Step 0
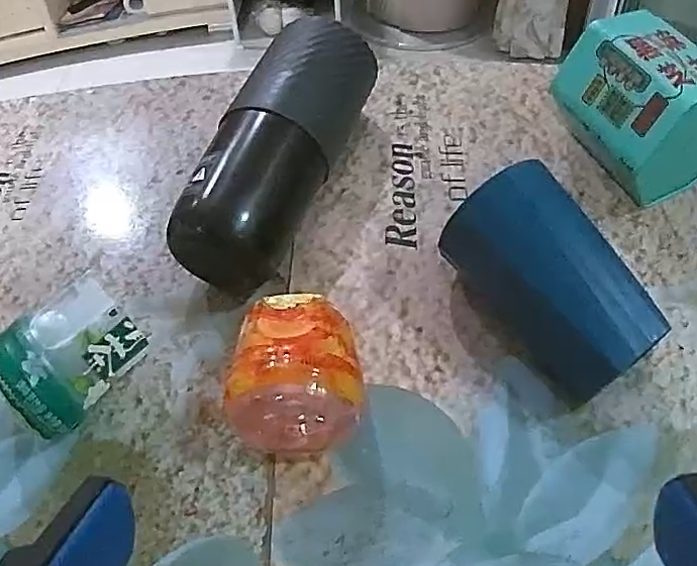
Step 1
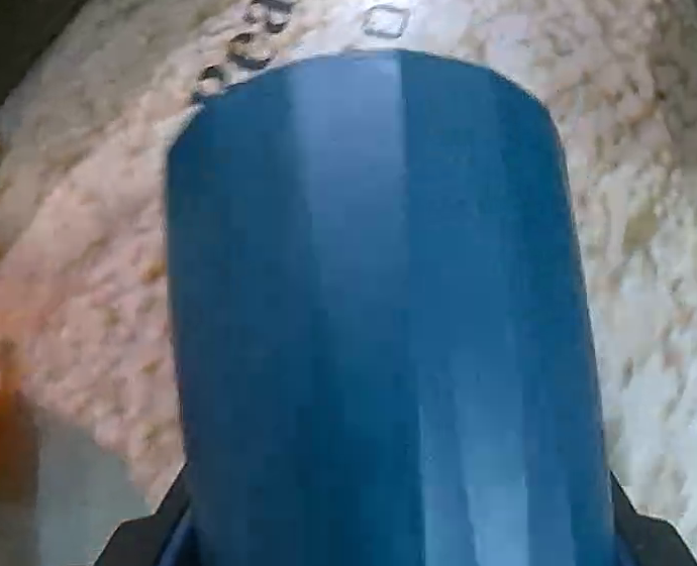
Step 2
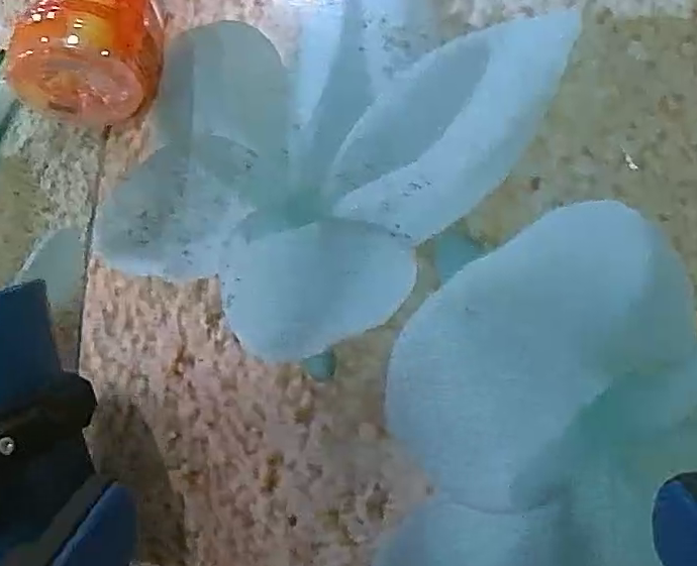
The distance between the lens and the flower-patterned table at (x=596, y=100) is 16.1 cm.
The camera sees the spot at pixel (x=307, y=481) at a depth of 18.7 cm.
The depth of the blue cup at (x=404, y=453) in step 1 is 6.8 cm.
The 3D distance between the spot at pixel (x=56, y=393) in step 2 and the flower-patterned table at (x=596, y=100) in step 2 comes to 18.5 cm.
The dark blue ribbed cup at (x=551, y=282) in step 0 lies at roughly 28.6 cm from the camera.
